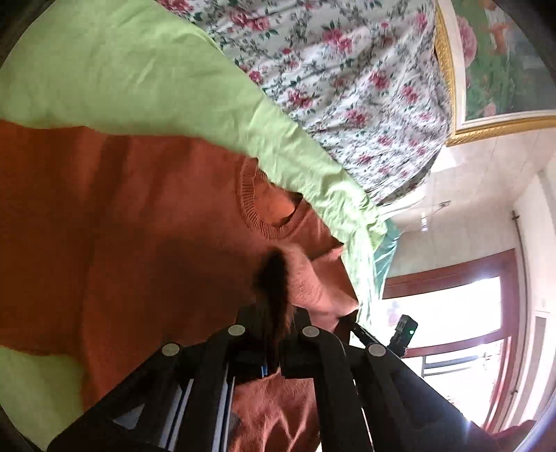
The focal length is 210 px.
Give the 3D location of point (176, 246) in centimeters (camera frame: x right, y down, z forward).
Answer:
(-9.4, 1.3, 19.1)

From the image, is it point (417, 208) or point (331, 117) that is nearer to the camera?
point (331, 117)

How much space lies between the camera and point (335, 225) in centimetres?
53.3

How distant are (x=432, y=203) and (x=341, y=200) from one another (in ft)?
3.963

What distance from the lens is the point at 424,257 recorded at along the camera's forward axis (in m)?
1.657

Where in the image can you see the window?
(448,313)

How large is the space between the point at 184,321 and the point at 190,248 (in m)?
0.074

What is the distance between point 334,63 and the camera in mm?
236

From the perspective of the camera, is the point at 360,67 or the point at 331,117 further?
the point at 331,117

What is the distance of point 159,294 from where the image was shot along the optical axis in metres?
0.168

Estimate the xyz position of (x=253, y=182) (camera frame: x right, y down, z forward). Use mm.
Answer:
(-28, -69, 281)

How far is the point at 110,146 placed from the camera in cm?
13.5

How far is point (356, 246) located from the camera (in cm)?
64.7

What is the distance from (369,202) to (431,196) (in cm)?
88.1

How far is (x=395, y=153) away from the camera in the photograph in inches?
19.45

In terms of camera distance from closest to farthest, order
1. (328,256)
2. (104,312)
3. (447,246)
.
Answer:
(104,312)
(328,256)
(447,246)

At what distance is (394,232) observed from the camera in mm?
1394

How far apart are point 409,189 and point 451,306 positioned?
1.698 meters
